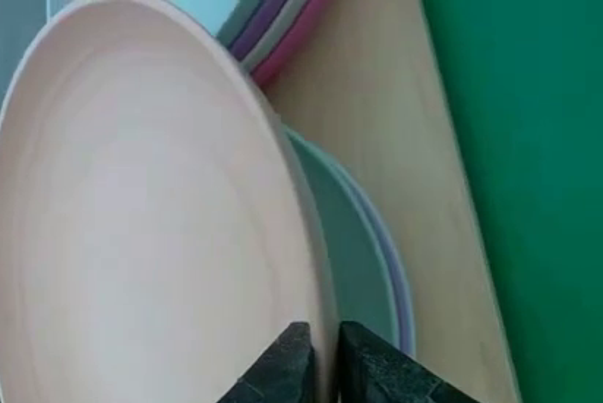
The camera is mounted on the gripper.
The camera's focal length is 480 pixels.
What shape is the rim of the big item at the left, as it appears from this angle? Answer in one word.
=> Oval
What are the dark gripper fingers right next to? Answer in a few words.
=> The pale pink plate's rim
Where do I need to move, side to side and up and down, to be pointing at the spot at (428,219)? Spell it out.
=> Five centimetres to the right, one centimetre up
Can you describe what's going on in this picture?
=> Dark gripper fingers are at the rim of a pale pinkish plate, which fills much of the left side. Behind it are greenish and bluish plates, with a stack of colourful dishware near the top. They're on a light wooden surface, and there's a plain green area on the right.
